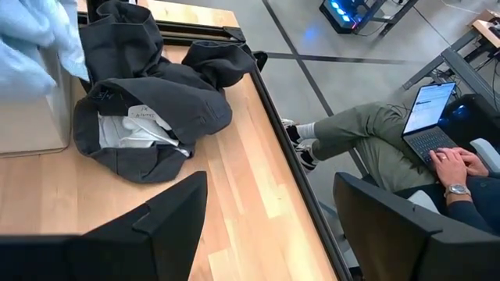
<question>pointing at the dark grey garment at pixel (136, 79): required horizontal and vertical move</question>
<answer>Shift it 195 mm to the left and 6 mm up.</answer>
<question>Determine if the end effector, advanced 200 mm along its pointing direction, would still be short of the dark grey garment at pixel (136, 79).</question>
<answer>yes</answer>
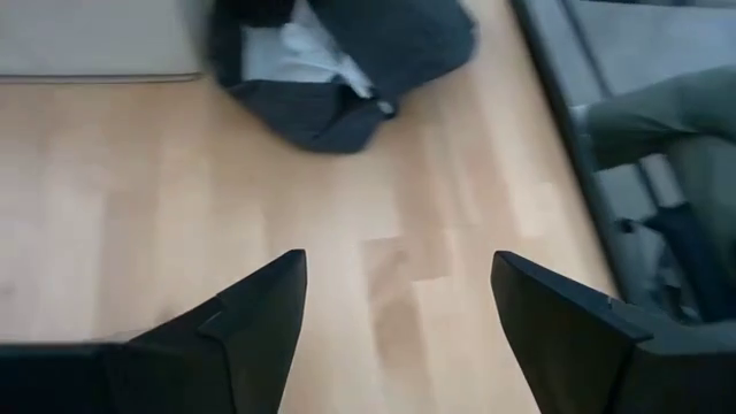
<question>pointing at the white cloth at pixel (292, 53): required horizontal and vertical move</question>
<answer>Shift it 84 mm to the left and 70 mm up.</answer>
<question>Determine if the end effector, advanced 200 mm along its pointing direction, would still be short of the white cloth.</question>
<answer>yes</answer>
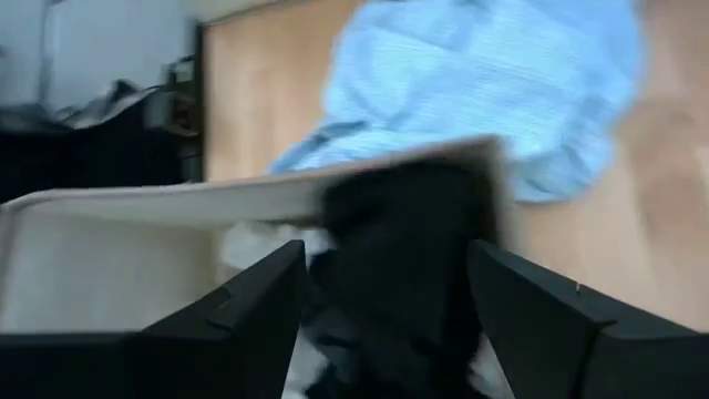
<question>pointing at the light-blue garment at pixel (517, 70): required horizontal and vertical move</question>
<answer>Shift it 145 mm to the right and 53 mm up.</answer>
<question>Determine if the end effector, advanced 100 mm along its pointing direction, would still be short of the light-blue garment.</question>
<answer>yes</answer>
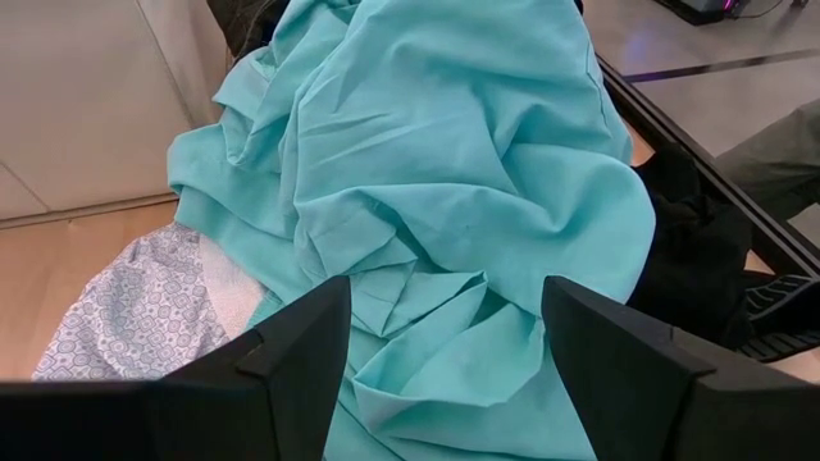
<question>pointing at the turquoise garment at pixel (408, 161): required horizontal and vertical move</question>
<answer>Shift it 10 mm to the left and 14 mm up.</answer>
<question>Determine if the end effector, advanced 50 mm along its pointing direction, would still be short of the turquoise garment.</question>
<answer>yes</answer>
